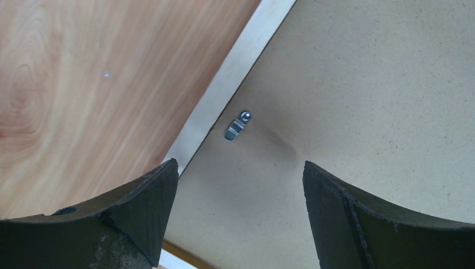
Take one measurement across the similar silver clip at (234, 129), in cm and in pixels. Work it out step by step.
Physical size ≈ 2.4 cm
Edges: (227, 139), (248, 111)
Apparent size = √((248 - 227)² + (139 - 111)²) = 35 px
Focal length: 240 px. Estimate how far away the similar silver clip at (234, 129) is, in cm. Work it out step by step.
Depth = focal length × physical size / apparent size = 240 × 2.4 / 35 = 16.5 cm
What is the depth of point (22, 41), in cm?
15.6
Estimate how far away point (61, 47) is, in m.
0.156
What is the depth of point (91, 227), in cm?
6.1
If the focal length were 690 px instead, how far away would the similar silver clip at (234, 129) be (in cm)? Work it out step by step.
Depth = focal length × physical size / apparent size = 690 × 2.4 / 35 = 47.3 cm
